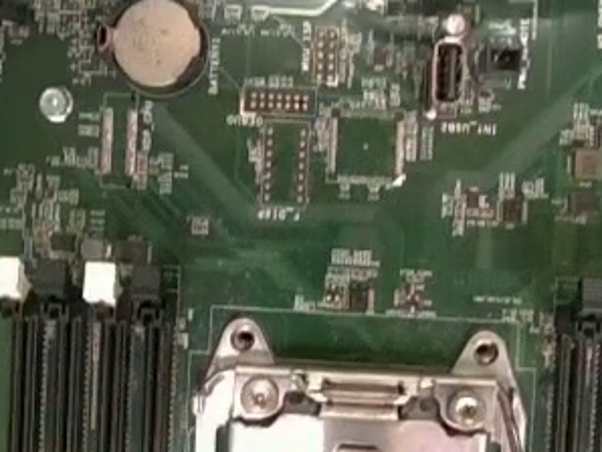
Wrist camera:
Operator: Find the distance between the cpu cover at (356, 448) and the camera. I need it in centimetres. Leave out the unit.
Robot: 17.7
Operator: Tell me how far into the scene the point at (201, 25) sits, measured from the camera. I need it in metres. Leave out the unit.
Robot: 0.185
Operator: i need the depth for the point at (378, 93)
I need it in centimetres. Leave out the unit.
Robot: 18.6
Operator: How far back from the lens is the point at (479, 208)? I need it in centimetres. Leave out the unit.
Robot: 18.4
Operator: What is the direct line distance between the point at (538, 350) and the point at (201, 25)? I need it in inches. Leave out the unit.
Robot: 4.2
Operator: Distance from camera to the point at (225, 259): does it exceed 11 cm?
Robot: yes
